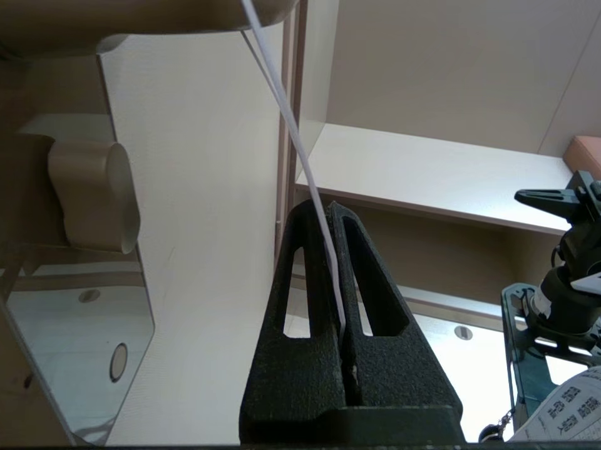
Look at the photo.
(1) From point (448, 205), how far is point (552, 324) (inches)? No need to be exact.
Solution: 23 inches
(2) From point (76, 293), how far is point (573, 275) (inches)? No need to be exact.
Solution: 24 inches
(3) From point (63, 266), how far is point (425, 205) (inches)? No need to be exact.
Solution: 43 inches
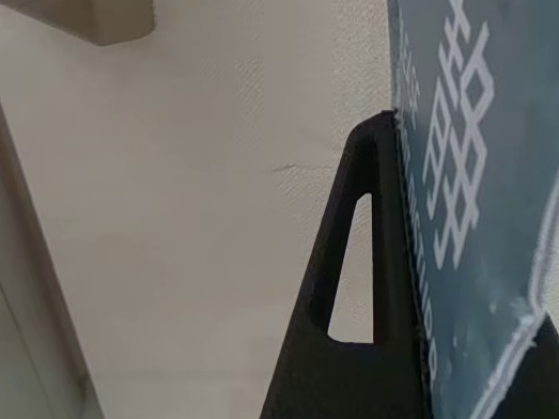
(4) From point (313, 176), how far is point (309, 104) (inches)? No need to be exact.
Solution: 1 inch
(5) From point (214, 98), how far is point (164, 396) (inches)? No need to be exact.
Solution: 8 inches
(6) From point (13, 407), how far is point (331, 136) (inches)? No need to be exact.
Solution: 35 inches
